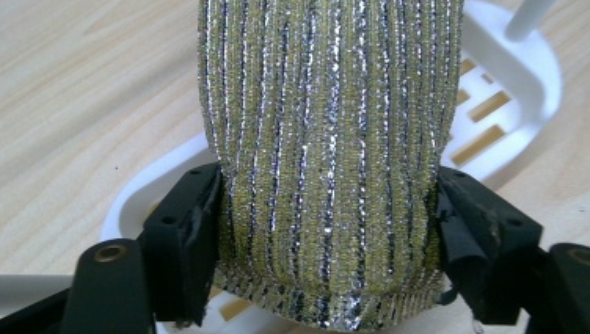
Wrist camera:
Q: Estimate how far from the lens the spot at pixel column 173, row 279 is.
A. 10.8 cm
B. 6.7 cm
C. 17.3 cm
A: B.
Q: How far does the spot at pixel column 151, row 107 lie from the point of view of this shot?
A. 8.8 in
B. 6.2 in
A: B.
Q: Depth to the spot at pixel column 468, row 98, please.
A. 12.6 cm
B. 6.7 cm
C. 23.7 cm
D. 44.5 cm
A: A.
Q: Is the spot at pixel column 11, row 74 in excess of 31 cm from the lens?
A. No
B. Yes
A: A.
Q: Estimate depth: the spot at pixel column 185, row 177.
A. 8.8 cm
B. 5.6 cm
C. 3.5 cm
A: A.
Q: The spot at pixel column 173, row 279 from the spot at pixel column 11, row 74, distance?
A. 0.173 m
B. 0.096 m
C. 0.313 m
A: A.
